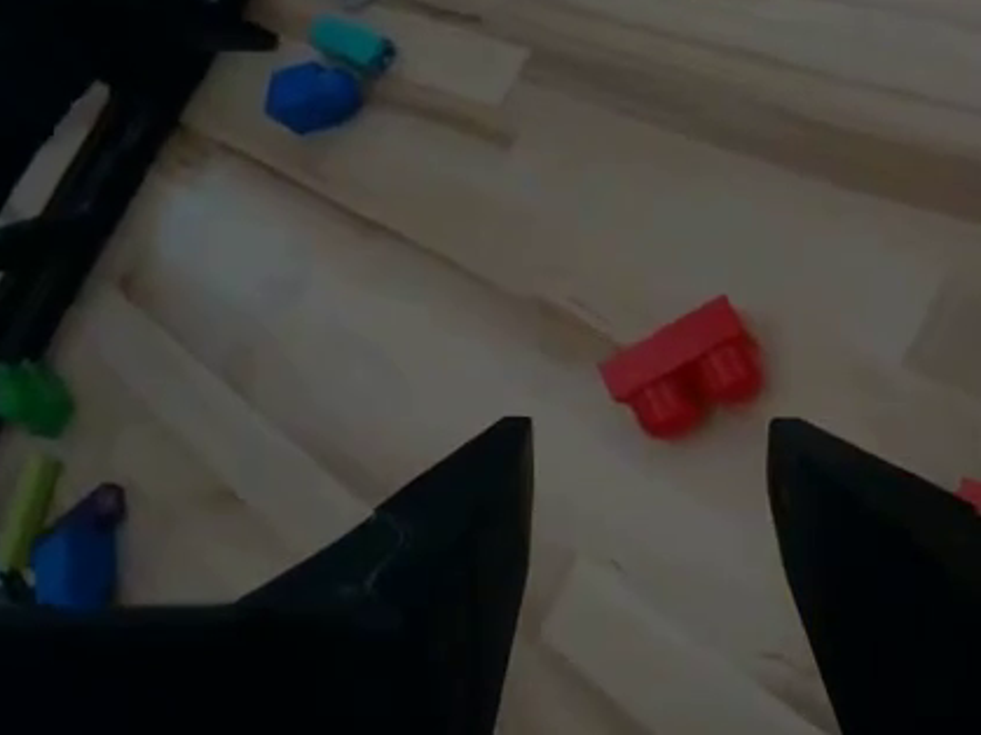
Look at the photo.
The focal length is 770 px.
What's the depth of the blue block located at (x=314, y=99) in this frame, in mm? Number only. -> 500
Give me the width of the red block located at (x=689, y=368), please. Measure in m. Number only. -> 0.058
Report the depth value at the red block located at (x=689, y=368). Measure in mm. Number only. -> 323
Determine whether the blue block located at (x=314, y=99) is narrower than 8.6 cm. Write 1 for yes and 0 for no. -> 1
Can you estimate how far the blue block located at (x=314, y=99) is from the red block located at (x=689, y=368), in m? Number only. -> 0.327
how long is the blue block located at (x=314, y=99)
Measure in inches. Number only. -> 2.6
